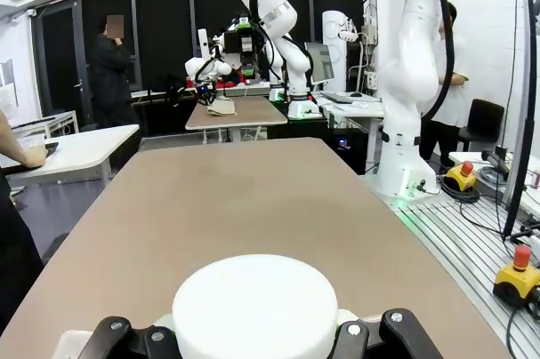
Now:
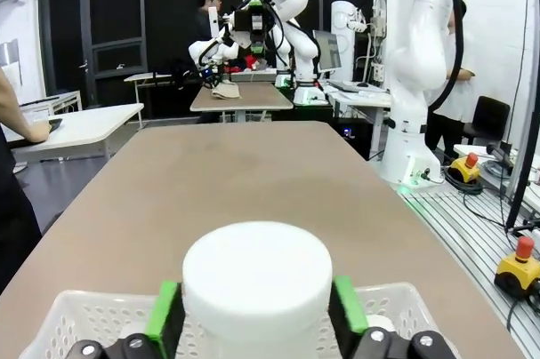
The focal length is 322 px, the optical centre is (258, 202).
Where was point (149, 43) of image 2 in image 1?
[142, 60]
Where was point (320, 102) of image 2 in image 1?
[314, 115]
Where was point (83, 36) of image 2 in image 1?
[77, 56]
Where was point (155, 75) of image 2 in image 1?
[149, 93]
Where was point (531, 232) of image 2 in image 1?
[529, 238]
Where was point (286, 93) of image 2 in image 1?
[280, 107]
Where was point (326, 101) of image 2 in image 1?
[320, 114]
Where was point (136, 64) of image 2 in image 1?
[131, 82]
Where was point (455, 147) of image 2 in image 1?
[451, 154]
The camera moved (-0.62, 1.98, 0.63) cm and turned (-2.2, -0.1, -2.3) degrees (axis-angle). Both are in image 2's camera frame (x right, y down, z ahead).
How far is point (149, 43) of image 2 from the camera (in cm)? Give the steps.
In image 1: (142, 60)
Lens distortion: too large to triangulate
Depth by eye ≈ 391.6 cm
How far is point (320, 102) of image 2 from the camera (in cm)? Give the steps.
In image 1: (314, 115)
Lens distortion: small
Corrected for the turn = (314, 115) rotated by (2.2, 0.1, 2.3) degrees = (319, 104)
Shift in y = 104 - 102 = 2 px, too small to triangulate
Depth by eye ≈ 186.9 cm
